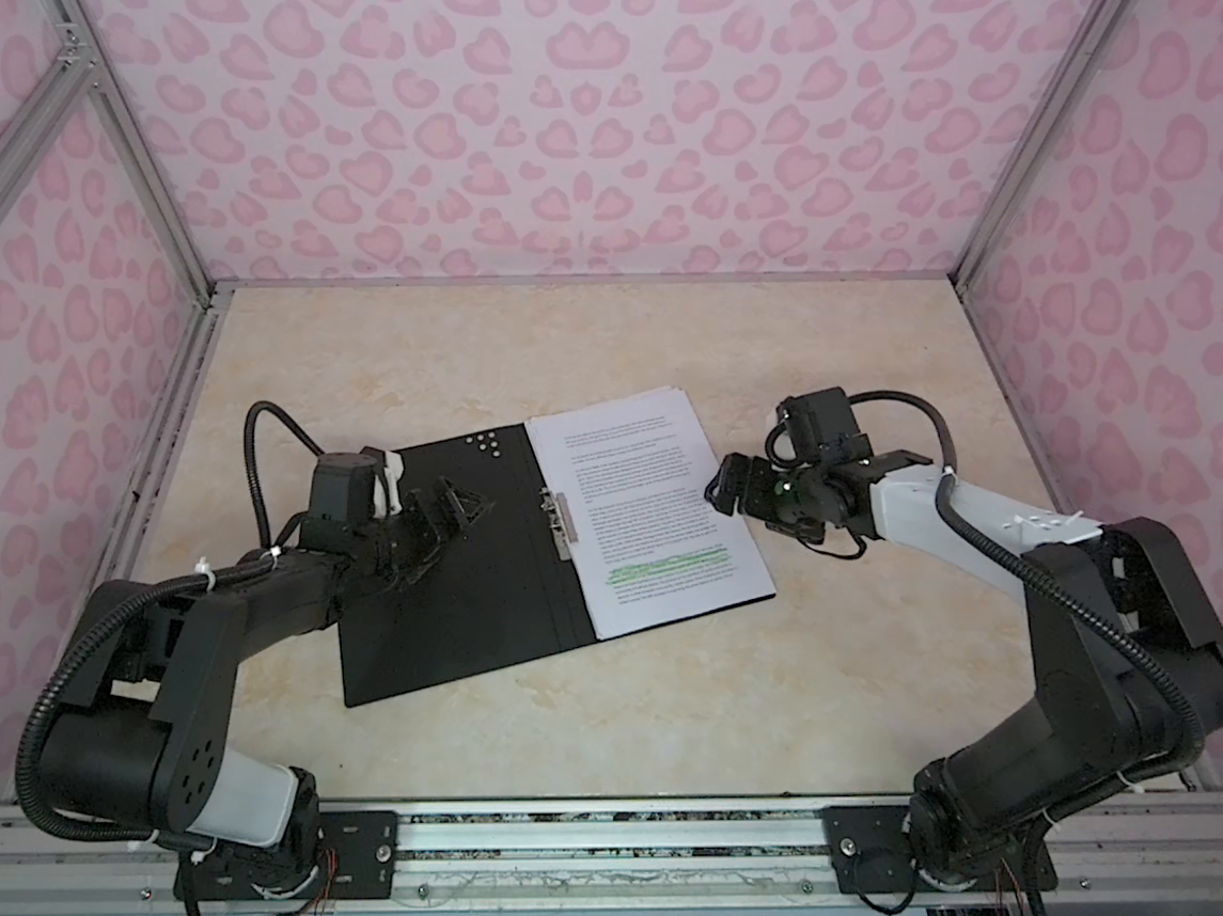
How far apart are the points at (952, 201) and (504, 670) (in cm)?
90.7
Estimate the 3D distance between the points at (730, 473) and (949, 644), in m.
0.311
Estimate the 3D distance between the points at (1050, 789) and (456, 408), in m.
0.746
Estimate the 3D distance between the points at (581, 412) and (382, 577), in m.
0.383
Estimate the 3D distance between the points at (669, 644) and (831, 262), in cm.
67.2
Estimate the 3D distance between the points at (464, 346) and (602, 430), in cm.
25.2
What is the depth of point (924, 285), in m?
1.242
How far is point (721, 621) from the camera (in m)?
0.897
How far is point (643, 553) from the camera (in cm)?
94.2
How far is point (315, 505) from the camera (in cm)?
74.0
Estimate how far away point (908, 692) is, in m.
0.850
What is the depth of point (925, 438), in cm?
105.8
